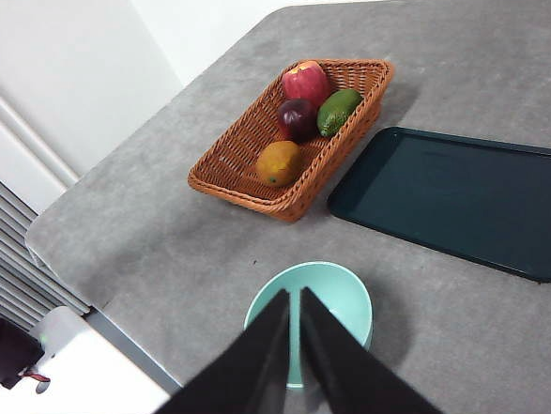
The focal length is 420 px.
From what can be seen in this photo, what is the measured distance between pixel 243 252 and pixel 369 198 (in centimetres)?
17.1

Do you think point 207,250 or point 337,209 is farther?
point 207,250

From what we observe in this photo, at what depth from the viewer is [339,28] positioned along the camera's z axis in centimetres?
84.7

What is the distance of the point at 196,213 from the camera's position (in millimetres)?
626

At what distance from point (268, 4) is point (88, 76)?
0.64 meters

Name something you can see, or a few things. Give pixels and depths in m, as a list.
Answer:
- orange fruit [279,162]: 0.544 m
- green fruit [340,113]: 0.562 m
- dark flat tray [465,200]: 0.456 m
- brown wicker basket [230,160]: 0.621 m
- red apple [305,81]: 0.619 m
- dark red-purple fruit [298,120]: 0.586 m

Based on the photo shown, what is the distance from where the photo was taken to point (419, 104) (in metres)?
0.60

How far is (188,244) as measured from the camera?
0.59 m

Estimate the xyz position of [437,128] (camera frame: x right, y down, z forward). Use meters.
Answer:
(0.215, -0.105, 0.552)

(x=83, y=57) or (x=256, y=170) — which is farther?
(x=83, y=57)

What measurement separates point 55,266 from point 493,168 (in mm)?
629

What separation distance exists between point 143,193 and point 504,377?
0.57 meters

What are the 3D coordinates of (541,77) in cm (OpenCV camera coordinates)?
(34.8, -17.0, 54.0)

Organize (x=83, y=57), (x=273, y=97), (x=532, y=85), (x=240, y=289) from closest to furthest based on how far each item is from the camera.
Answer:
1. (x=240, y=289)
2. (x=532, y=85)
3. (x=273, y=97)
4. (x=83, y=57)

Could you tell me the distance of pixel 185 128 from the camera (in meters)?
0.81

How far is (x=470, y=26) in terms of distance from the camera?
67.8cm

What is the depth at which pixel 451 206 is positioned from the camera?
1.504 ft

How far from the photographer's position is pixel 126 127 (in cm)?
147.9
